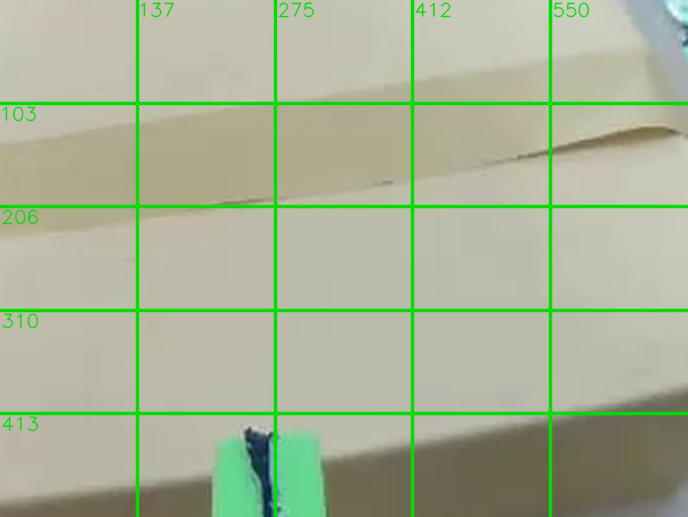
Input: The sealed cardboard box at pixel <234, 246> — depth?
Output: ~31.3 centimeters
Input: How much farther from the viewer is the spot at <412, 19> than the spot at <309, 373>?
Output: ~9.6 centimeters
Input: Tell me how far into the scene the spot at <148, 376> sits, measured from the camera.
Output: ~28.4 centimeters
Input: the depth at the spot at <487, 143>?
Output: ~34.1 centimeters
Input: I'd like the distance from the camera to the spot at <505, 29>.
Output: ~37.8 centimeters
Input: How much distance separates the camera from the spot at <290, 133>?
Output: ~34.5 centimeters
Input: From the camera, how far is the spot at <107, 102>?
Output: ~35.5 centimeters
